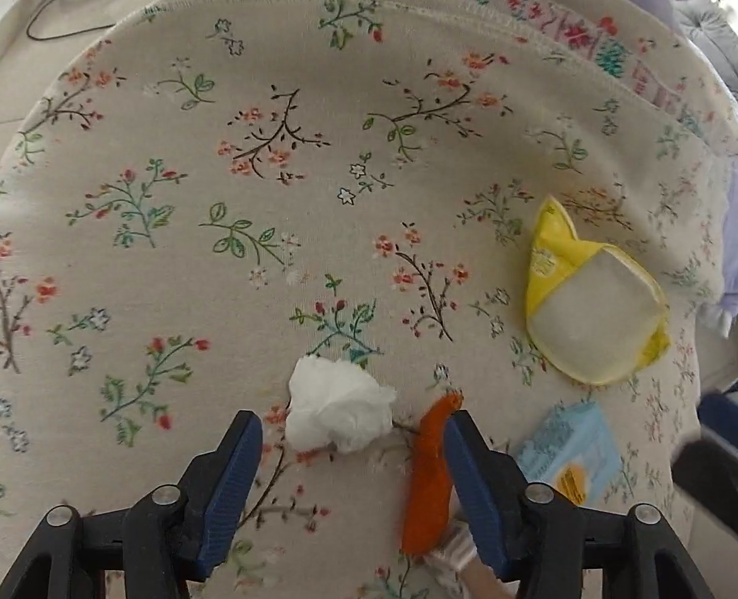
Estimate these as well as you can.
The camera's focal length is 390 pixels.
Q: Give the pixel coordinates of the crumpled white tissue. Not visible? Then just say "unknown".
A: (338,404)
Q: flowered blanket visible? Return a boolean.
A: true
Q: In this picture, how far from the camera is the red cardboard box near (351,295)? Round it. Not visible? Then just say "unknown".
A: unknown
